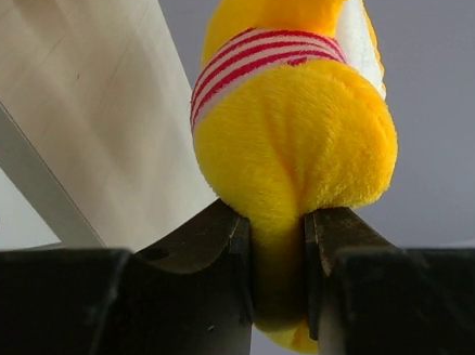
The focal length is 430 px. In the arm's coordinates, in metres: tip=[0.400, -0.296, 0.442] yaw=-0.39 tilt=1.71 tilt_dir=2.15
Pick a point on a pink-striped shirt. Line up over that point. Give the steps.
Pink-striped shirt: pixel (257, 51)
Where the gripper would land: (56, 213)
Offset right in the image ≈ -0.035 m (measured parallel to the ground, though from here the point appears right of the landing spot)
Offset up in the image ≈ -0.035 m (measured parallel to the ground, though from here the point appears above the landing spot)
Image right, in the arm's axes = (cos(yaw), sin(yaw)) = (cos(-0.39), sin(-0.39)) = (0.925, -0.380)
Image up, in the arm's axes = (-sin(yaw), cos(yaw)) = (0.380, 0.925)
Move = offset right × image right + offset up × image up = -0.035 × (0.925, -0.380) + (-0.035) × (0.380, 0.925) = (-0.046, -0.019) m
Target = tip + move = (0.400, -0.296) + (-0.046, -0.019) = (0.354, -0.315) m
Distance to move = √((-0.046)² + (-0.019)²) = 0.050 m
Lined up already (within 0.02 m)? 0.050 ≥ 0.02, so no
